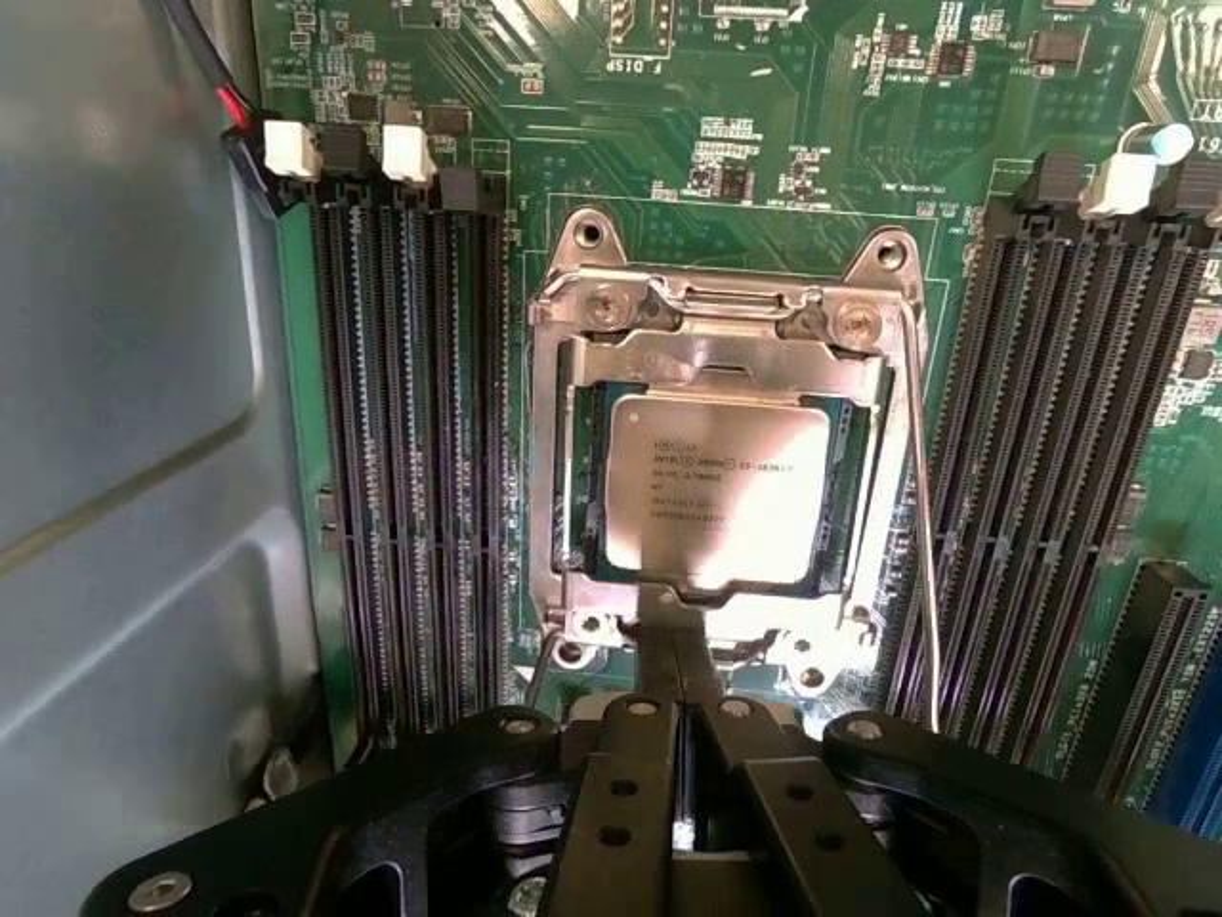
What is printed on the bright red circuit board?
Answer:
The circuit board is green, not red, and it has small white labels and markings printed on it.
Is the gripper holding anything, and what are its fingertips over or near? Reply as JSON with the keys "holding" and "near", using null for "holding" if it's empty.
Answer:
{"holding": null, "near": "the lower edge of the metal CPU socket frame"}
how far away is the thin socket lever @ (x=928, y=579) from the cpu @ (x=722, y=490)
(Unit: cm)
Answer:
about 5.0 centimetres
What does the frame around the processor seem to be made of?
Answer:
Shiny silver metal
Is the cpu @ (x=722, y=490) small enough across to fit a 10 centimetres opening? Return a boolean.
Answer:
true
